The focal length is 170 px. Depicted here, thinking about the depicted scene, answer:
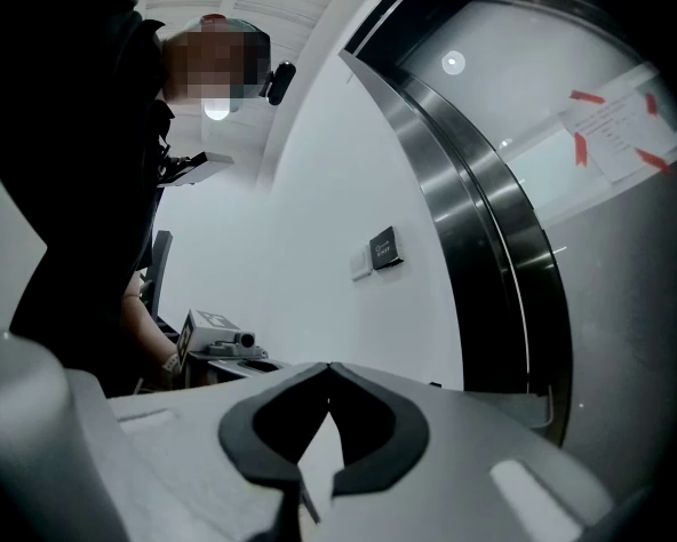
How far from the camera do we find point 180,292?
5.203 feet

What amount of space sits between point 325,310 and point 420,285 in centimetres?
37.9

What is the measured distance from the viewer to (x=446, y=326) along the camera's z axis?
27.3cm

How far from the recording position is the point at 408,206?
38.3 cm

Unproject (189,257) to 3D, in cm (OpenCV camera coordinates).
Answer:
(-184.4, -18.1, 172.2)

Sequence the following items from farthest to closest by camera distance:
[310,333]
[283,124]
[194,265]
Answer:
1. [283,124]
2. [194,265]
3. [310,333]

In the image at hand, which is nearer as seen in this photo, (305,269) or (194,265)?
(305,269)

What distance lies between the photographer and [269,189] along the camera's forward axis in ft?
7.98

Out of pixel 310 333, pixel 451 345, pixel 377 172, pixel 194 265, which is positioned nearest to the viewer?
pixel 451 345

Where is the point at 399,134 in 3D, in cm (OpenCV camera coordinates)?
(15.2, -33.3, 35.1)

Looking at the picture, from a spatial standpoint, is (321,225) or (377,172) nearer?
(377,172)

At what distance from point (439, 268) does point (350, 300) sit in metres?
0.28

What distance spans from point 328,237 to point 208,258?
6.449 ft

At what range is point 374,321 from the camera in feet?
1.39

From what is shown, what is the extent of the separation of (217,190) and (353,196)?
2.54m

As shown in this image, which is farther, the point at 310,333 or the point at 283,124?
the point at 283,124

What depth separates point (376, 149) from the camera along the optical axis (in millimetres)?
507

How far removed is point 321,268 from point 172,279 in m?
2.12

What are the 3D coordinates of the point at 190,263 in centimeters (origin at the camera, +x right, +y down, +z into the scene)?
(-181.7, -10.8, 171.7)

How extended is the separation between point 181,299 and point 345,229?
7.106 ft

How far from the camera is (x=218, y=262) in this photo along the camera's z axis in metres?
1.90

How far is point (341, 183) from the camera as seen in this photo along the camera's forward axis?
66.3cm

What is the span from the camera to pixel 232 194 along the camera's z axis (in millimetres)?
2188
